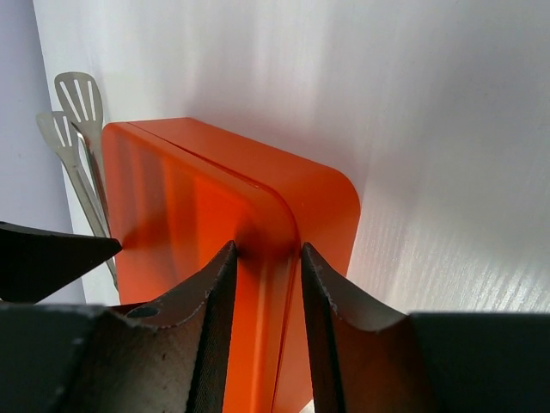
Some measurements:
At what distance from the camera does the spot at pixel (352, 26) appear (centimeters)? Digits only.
15.7
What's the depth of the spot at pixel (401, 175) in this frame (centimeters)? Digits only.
15.8
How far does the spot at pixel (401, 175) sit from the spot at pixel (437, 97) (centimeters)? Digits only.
3.7
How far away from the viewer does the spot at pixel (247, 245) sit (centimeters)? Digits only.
14.5
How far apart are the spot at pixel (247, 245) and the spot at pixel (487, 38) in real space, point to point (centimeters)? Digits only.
12.2
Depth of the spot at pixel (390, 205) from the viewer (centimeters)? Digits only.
16.6
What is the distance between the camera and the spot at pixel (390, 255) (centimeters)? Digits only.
17.4
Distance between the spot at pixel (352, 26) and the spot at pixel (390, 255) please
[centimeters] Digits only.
11.4
